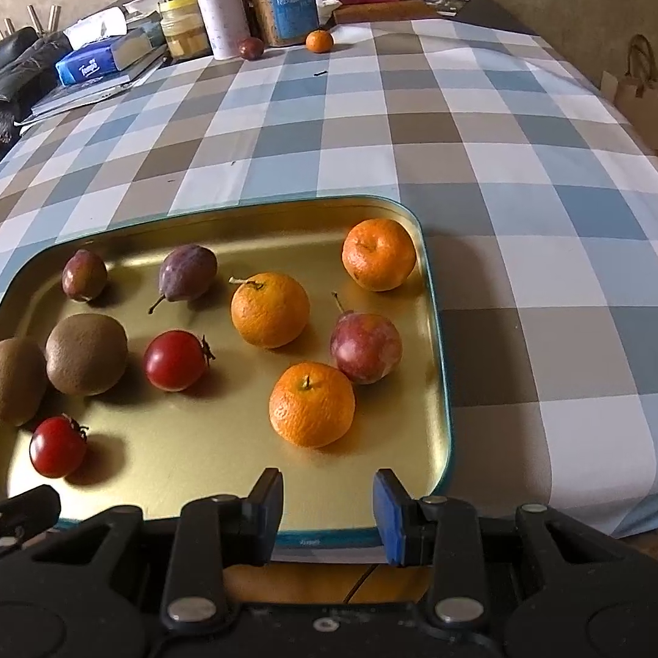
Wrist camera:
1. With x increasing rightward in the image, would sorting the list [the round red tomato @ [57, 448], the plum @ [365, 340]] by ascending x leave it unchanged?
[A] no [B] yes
[B] yes
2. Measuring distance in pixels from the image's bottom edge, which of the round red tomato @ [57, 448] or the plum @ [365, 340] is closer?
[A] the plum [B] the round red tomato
[B] the round red tomato
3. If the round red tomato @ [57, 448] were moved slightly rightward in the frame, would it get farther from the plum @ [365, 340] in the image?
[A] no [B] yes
[A] no
